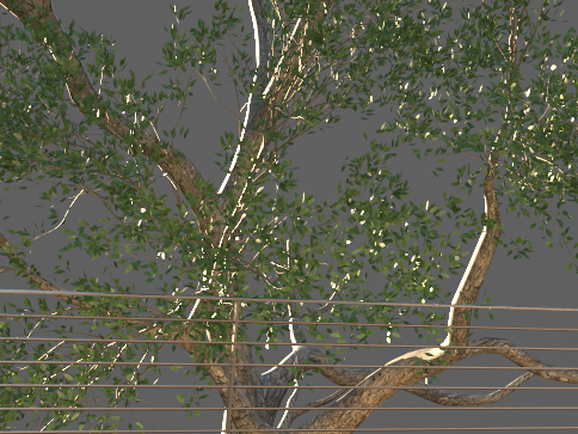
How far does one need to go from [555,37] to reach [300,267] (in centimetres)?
240

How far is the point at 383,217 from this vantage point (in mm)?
7517

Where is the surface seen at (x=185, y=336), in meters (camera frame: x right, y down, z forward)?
(-0.94, 1.09, 10.14)

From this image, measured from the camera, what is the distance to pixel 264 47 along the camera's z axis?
1321 centimetres

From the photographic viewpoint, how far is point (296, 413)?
1706 cm

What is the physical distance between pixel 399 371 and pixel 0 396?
473cm

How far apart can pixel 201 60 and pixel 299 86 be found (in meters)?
0.84

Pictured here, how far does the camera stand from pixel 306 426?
11348 mm

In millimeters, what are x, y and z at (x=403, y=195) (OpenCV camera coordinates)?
(875, -164, 8068)

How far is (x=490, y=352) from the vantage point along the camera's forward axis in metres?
11.7

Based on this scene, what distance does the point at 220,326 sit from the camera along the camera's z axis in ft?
22.6

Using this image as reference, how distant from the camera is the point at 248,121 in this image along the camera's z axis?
12.6 m

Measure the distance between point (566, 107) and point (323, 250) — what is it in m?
1.85

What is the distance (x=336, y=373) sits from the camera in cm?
1378

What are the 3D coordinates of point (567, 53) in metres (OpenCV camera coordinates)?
(1.89, -1.10, 6.96)

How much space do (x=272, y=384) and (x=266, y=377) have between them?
0.42ft

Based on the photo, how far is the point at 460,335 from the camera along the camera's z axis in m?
10.2
